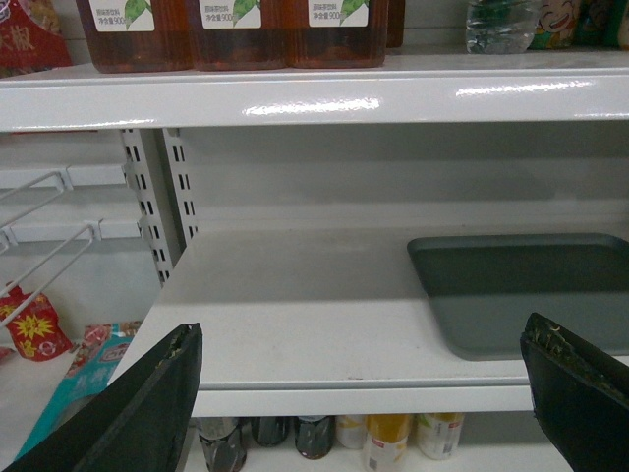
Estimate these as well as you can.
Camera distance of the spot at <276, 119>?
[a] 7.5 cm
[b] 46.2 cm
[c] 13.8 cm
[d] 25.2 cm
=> [d]
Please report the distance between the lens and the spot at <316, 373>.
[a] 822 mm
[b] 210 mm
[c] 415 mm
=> [c]
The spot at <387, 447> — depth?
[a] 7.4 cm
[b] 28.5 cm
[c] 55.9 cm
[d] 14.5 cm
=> [c]
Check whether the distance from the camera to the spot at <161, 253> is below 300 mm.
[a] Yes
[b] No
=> [b]
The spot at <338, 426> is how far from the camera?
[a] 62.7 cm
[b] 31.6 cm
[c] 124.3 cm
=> [a]
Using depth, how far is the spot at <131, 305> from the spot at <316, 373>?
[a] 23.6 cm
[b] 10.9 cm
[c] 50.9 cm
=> [c]
